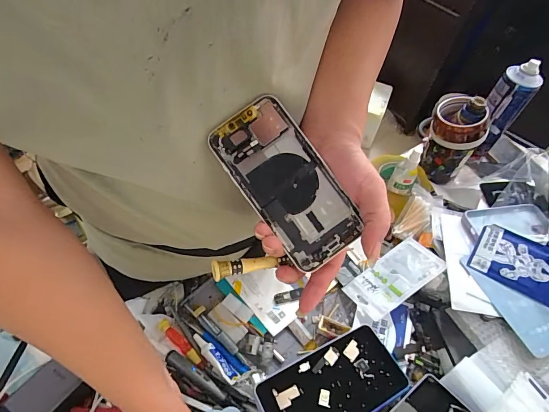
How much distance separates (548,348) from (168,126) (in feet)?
1.785

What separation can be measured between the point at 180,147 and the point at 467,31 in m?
1.707

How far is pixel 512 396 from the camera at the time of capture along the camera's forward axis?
387 mm

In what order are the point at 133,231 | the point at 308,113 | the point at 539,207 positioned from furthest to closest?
the point at 539,207, the point at 133,231, the point at 308,113

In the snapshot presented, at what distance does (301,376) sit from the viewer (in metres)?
0.459

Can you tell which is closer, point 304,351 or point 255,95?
point 255,95

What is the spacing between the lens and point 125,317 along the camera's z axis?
0.353 meters

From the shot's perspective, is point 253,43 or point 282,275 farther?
point 282,275

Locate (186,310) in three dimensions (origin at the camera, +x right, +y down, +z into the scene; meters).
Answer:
(-0.131, 0.154, 0.521)

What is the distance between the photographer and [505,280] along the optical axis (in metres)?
0.522

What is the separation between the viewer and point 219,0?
0.774 feet

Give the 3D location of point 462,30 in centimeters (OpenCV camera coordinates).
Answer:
(82.7, -77.1, 154.9)

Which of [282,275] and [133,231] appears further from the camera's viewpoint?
[133,231]

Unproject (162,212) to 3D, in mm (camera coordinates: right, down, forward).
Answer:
(-108, 6, 338)

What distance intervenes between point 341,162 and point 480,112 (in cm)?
44.4

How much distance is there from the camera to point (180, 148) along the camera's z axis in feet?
0.960

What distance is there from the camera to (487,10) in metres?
1.487

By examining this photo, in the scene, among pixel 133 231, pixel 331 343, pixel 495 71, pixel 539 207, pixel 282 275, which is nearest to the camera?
pixel 282 275

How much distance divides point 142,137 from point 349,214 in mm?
184

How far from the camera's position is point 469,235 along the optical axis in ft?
1.851

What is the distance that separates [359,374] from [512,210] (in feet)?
1.260

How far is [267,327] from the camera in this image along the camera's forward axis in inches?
20.32

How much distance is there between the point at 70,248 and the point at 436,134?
23.76 inches
